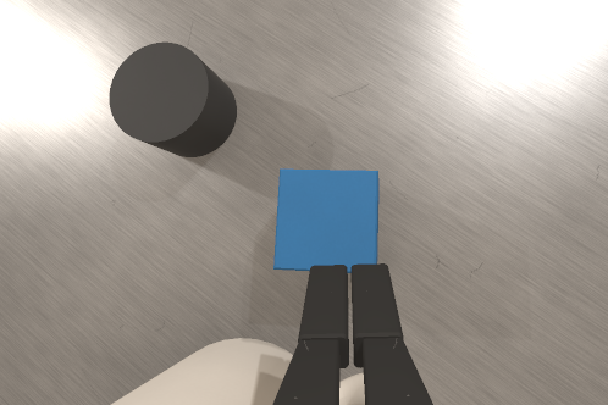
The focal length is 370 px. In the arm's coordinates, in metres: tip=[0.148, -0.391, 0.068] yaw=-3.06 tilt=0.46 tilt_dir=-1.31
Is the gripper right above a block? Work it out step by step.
Block: at (326, 218)
Going straight down, the gripper lands at: (355, 269)
Error right in the picture ≈ -0.010 m
Error up in the picture ≈ 0.018 m
Picture right, in the arm's axes = (cos(yaw), sin(yaw)) = (cos(-3.06), sin(-3.06)) = (-0.997, -0.082)
Picture up, in the arm's axes = (-sin(yaw), cos(yaw)) = (0.082, -0.997)
Move = error right × picture right + error up × picture up = -0.010 × (-0.997, -0.082) + 0.018 × (0.082, -0.997) = (0.011, -0.017) m
Goal = tip + move = (0.148, -0.391) + (0.011, -0.017) = (0.159, -0.408) m
Distance to move = √(0.011² + (-0.017)²) = 0.02025 m
Lined up (within 0.02 m)? 0.02025 ≥ 0.02, so no
